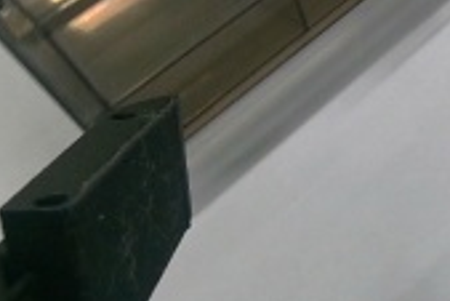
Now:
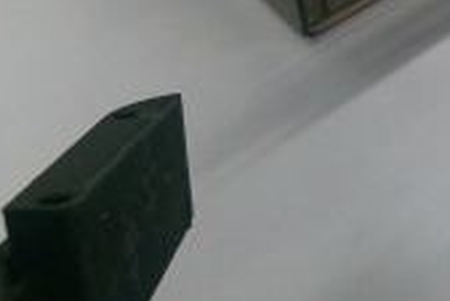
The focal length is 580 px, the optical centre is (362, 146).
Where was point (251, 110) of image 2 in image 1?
hidden
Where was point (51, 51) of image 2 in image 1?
out of view
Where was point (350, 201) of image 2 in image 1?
out of view
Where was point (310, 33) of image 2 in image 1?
hidden
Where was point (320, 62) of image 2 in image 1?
hidden
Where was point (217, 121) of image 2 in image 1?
hidden
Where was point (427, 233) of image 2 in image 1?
out of view
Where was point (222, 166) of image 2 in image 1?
out of view
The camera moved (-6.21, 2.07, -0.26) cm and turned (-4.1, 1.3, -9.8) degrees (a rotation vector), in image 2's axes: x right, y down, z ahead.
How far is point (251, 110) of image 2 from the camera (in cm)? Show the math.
In image 1: hidden, so can't triangulate
Estimated depth ≈ 17.9 cm
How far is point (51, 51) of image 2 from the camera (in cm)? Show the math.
In image 1: out of view, so can't triangulate
Estimated depth ≈ 20.1 cm
